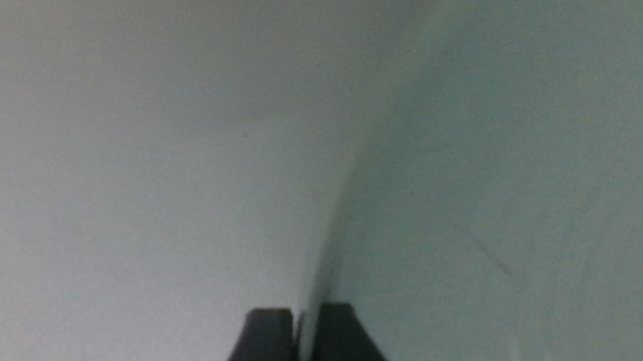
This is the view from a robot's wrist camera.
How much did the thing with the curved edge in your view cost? Can't tell from a photo
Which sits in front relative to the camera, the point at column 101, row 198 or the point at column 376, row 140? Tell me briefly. Looks like the point at column 376, row 140.
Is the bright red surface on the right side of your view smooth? The surface on the right isn't bright red; it's a pale grey-green.
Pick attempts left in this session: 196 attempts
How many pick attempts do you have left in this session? I have 196 attempts left in this session.
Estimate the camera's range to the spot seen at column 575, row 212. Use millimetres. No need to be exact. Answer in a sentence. The depth is 134 mm.
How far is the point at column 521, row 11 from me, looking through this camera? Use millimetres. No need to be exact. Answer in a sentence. It's 117 mm away.
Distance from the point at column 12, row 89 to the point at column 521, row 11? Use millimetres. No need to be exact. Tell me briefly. 94 mm or so.
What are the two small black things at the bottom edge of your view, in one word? Fingers
